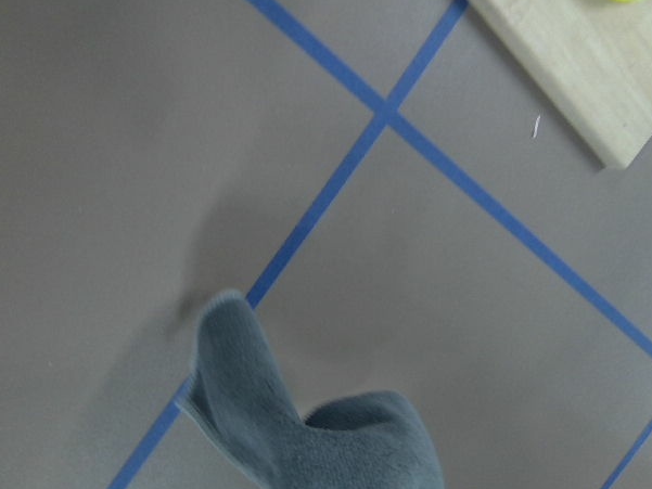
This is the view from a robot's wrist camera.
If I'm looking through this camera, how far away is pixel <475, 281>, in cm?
36 cm
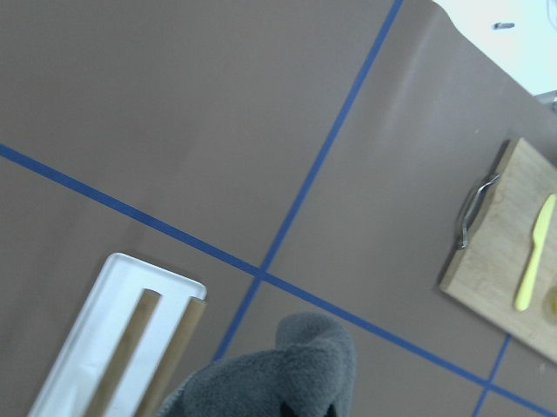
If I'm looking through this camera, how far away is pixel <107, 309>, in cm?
41 cm
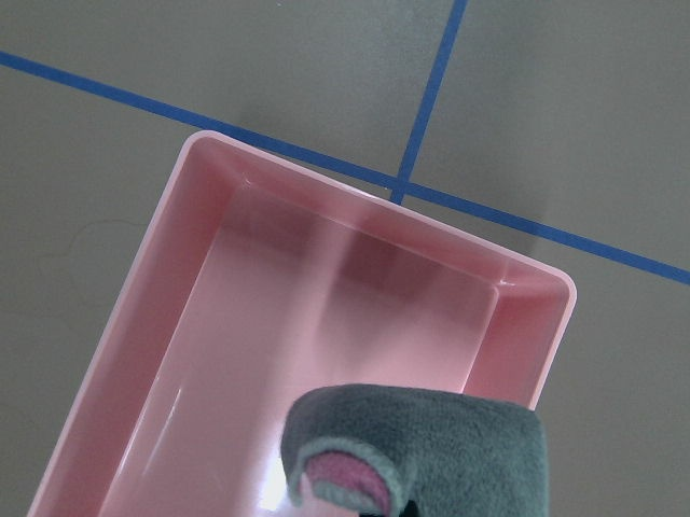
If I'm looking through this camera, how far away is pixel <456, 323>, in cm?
39 cm
